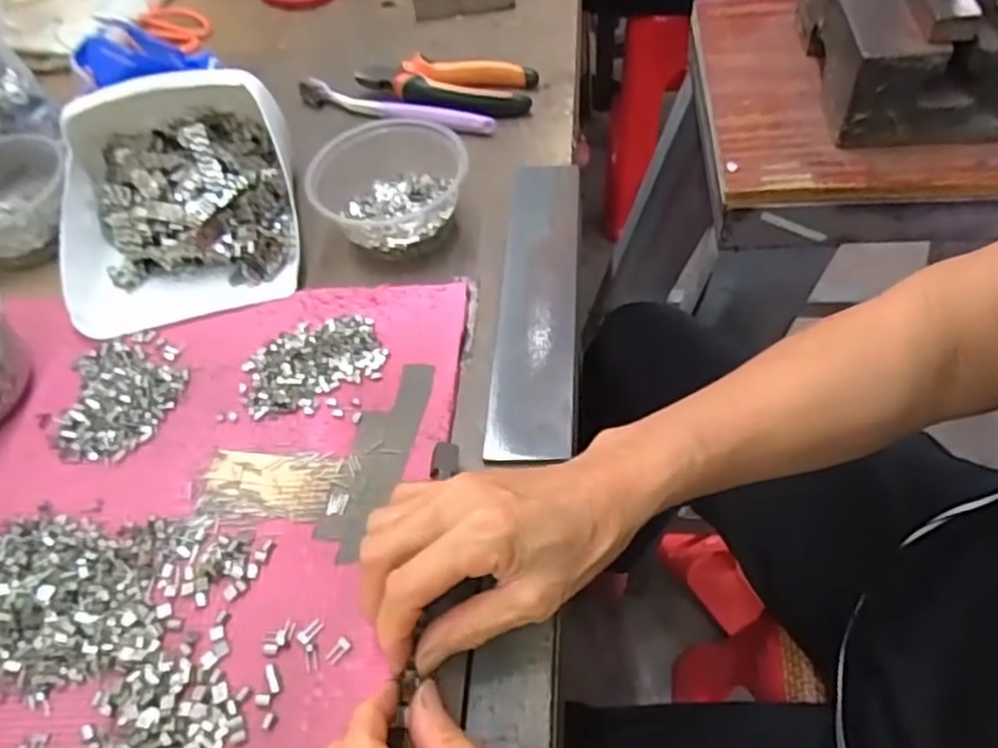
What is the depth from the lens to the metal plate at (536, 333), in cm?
45.8
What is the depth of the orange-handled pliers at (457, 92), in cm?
58.7
